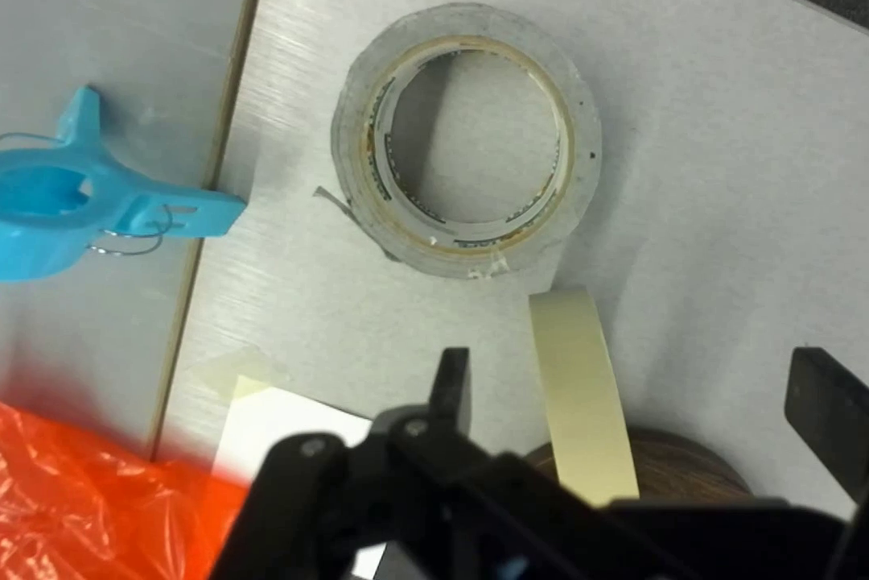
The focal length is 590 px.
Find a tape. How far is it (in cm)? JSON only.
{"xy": [450, 248], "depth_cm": 22.7}
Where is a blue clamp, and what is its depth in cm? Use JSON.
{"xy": [43, 242], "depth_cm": 17.7}
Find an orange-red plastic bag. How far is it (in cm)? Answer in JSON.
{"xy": [108, 516], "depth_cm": 30.3}
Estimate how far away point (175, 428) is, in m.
0.310
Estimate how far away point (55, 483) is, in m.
0.293
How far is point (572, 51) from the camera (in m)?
0.246
